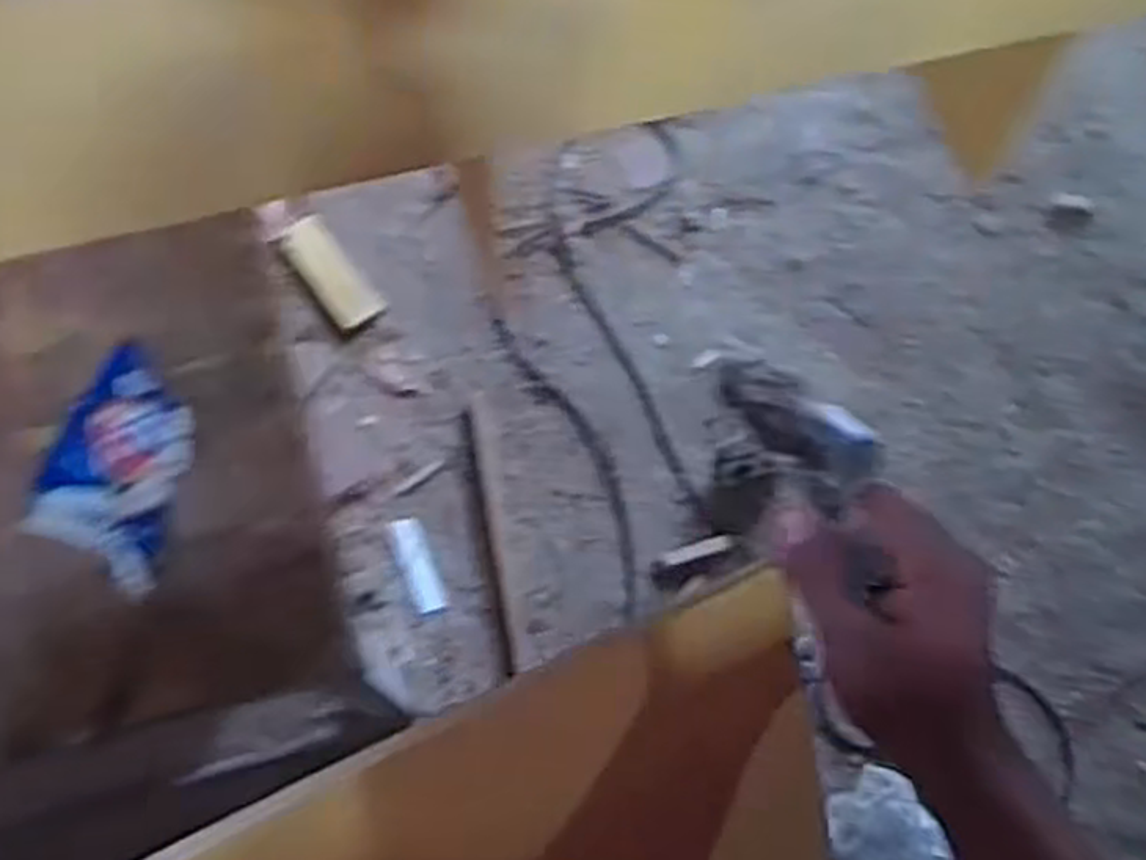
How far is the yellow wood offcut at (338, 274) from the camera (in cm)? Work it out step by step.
Edge pixels: (289, 224), (367, 323)
Actual span: about 19.6 cm
Span in the image = sqrt((367 - 289)^2 + (323 - 224)^2) = 126 px
Focal length: about 1160 px
Depth = focal length * actual span / span in the image = 1160 * 19.6 / 126 = 180.4 cm
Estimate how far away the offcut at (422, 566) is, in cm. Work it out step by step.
Edge pixels: (400, 519), (435, 613)
Actual span: about 14.3 cm
Span in the image = sqrt((435 - 400)^2 + (613 - 519)^2) = 100 px
Depth = focal length * actual span / span in the image = 1160 * 14.3 / 100 = 165.9 cm
